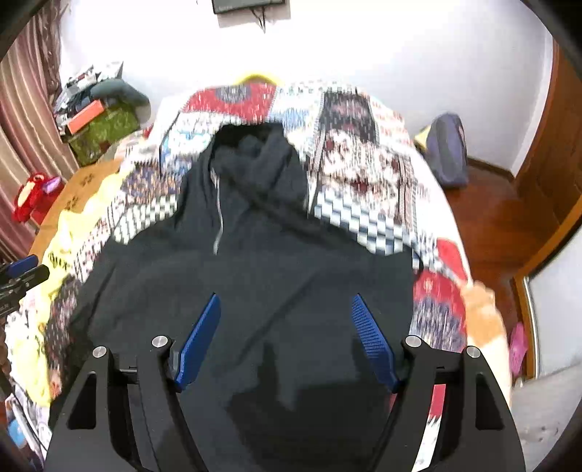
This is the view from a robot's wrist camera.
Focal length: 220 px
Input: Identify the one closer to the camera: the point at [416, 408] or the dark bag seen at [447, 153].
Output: point at [416, 408]
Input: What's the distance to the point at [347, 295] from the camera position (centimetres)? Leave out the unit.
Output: 24.1
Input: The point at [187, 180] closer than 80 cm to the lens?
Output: Yes.
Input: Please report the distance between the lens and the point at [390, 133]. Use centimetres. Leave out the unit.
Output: 46.3
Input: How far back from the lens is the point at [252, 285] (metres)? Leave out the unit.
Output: 0.248
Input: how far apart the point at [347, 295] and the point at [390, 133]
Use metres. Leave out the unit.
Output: 0.435
